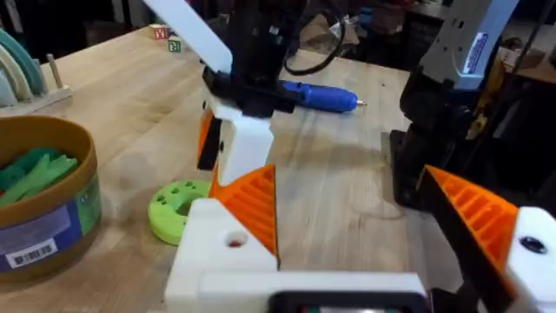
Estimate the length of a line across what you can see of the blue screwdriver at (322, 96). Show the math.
Physical size ≈ 4.7 cm
Edges: (321, 110), (324, 86)
Apparent size = √((324 - 321)² + (110 - 86)²) = 24 px
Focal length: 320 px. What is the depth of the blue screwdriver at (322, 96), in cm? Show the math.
Distance = focal length × physical size / apparent size = 320 × 4.7 / 24 = 62.7 cm
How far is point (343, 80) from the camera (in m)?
0.792
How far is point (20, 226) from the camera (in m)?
0.236
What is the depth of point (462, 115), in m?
0.392
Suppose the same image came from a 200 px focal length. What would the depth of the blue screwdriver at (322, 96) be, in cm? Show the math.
Distance = focal length × physical size / apparent size = 200 × 4.7 / 24 = 39.2 cm
